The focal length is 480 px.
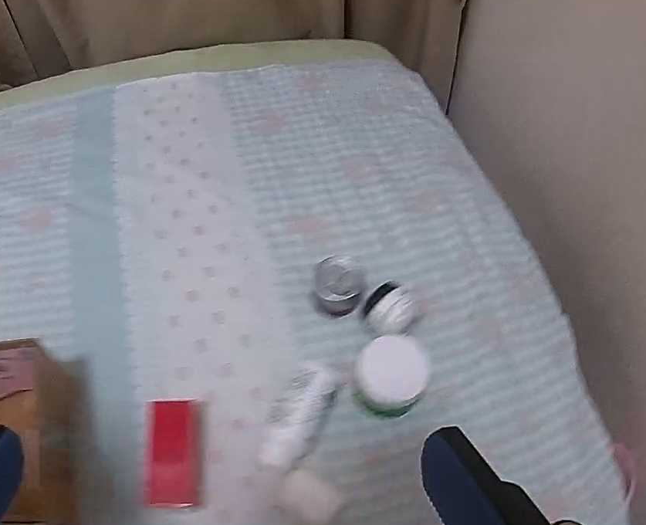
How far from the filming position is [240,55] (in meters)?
0.798

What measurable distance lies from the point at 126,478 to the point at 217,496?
0.293 ft

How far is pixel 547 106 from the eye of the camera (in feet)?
2.255

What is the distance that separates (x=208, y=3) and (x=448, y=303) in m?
0.655

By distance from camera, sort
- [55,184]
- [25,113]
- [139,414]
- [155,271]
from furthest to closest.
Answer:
[25,113]
[55,184]
[155,271]
[139,414]

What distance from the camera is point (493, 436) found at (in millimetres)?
448

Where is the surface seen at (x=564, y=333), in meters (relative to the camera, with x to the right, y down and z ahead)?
(0.305, 0.080, 0.530)

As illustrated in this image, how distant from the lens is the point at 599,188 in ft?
2.012

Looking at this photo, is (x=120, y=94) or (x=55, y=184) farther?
(x=120, y=94)

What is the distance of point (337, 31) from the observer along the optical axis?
88.0cm

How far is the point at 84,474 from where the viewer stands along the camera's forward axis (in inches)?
14.99

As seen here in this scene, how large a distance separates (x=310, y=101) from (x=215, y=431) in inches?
20.36

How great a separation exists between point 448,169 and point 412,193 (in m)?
0.086

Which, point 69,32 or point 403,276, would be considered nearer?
point 403,276

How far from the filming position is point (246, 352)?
47.8cm

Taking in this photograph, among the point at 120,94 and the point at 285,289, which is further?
the point at 120,94

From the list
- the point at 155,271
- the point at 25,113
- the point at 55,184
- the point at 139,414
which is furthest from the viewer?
the point at 25,113

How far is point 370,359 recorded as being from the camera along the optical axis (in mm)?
437

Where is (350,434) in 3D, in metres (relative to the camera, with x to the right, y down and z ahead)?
(0.031, 0.164, 0.439)

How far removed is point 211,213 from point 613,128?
57.2 centimetres

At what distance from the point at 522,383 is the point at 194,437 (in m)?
0.353

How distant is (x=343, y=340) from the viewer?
1.636 ft

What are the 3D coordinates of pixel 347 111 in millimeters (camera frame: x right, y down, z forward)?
(45, -235, 718)
